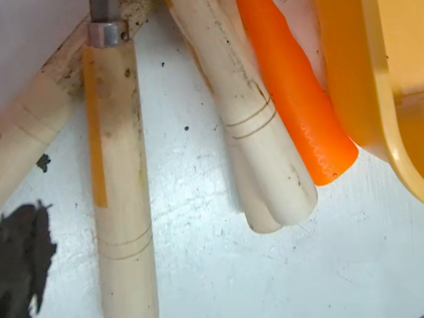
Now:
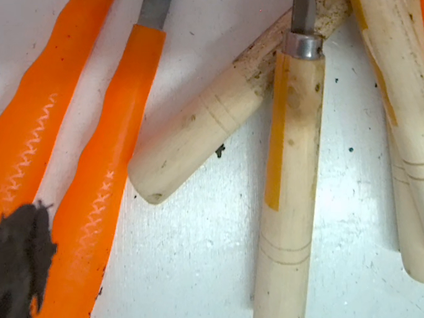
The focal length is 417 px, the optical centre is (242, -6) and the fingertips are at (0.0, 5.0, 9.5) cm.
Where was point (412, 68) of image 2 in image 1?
[218, 36]
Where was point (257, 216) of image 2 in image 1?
[94, 221]
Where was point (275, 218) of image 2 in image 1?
[106, 216]
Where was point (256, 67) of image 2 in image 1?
[65, 67]
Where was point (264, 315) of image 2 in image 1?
[112, 317]
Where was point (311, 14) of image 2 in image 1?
[113, 1]
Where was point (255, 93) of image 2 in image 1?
[68, 94]
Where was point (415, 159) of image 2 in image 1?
[233, 119]
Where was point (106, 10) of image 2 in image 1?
out of view
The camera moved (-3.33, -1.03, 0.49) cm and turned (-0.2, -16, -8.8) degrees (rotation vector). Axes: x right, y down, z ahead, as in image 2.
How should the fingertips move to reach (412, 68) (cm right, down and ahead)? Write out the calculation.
In image 1: (218, 36)
Lens distortion: small
Corrected for the turn = (218, 36) rotated by (0.2, 16, 8.8) degrees = (329, 40)
Parallax in x = 329 - 412 = -83 px
Pixels from centre = 329 - 242 = 87 px
Depth = (focal length * move right - pixels from centre * move ahead) / parallax = (417 * (-3.33) - 87 * 0.49) / (-83) = (-1388.61 - 42.63) / (-83) = -1431.24 / (-83) = 17.2 cm
Right of the camera ~ 7.0 cm
Down from the camera ~ 2.9 cm
From the fingertips = (right, down, depth) - fingertips = (7.0, 2.9, 17.2) - (0.0, 5.0, 9.5) = (7.0, -2.1, 7.7) cm
Would closing now pinch that exact spot? no
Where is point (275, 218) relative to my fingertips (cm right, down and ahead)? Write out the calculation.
In image 1: (106, 216)
Lens distortion: small
Corrected for the turn = (106, 216) rotated by (0.2, 16, 8.8) degrees = (197, 188)
Parallax in x = 197 - 275 = -78 px
Pixels from centre = 197 - 242 = -45 px
Depth = (focal length * move right - pixels from centre * move ahead) / parallax = (417 * (-3.33) - (-45) * 0.49) / (-78) = (-1388.61 - (-22.05)) / (-78) = -1366.56 / (-78) = 17.5 cm
Right of the camera ~ 1.4 cm
Down from the camera ~ 8.8 cm
From the fingertips = (right, down, depth) - fingertips = (1.4, 8.8, 17.5) - (0.0, 5.0, 9.5) = (1.4, 3.8, 8.0) cm
Would closing now pinch that exact spot? no
